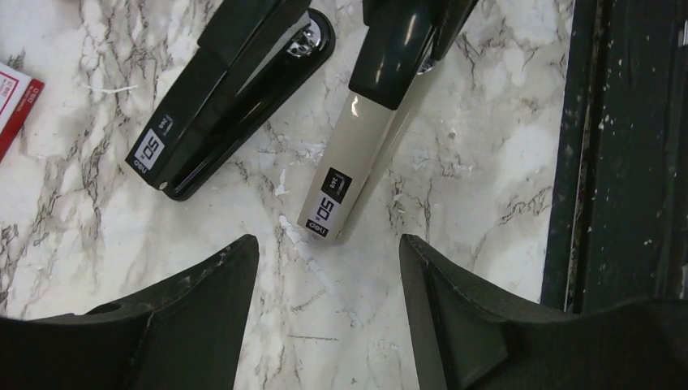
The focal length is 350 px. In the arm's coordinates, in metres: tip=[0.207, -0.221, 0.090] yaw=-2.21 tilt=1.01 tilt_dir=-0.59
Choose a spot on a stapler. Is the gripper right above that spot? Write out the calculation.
Stapler: pixel (266, 41)
Where the gripper would land: (344, 245)
Gap right in the image ≈ -0.037 m
Gap up in the image ≈ 0.107 m
Image right, in the arm's axes = (cos(yaw), sin(yaw)) = (cos(-2.21), sin(-2.21)) = (-0.597, -0.803)
Image up, in the arm's axes = (-sin(yaw), cos(yaw)) = (0.803, -0.597)
Move = gap right * image right + gap up * image up = -0.037 * (-0.597, -0.803) + 0.107 * (0.803, -0.597) = (0.108, -0.034) m
New position = tip + move = (0.207, -0.221) + (0.108, -0.034) = (0.315, -0.255) m
Distance to move = sqrt(0.108^2 + (-0.034)^2) = 0.113 m
Lined up (within 0.02 m)? 0.113 >= 0.02, so no
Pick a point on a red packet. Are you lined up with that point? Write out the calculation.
Red packet: pixel (20, 87)
Where the gripper would land: (344, 245)
Gap right in the image ≈ -0.216 m
Gap up in the image ≈ 0.104 m
Image right, in the arm's axes = (cos(yaw), sin(yaw)) = (cos(-2.21), sin(-2.21)) = (-0.597, -0.803)
Image up, in the arm's axes = (-sin(yaw), cos(yaw)) = (0.803, -0.597)
Move = gap right * image right + gap up * image up = -0.216 * (-0.597, -0.803) + 0.104 * (0.803, -0.597) = (0.212, 0.111) m
New position = tip + move = (0.207, -0.221) + (0.212, 0.111) = (0.419, -0.110) m
Distance to move = sqrt(0.212^2 + 0.111^2) = 0.239 m
Lined up (within 0.02 m)? 0.239 >= 0.02, so no
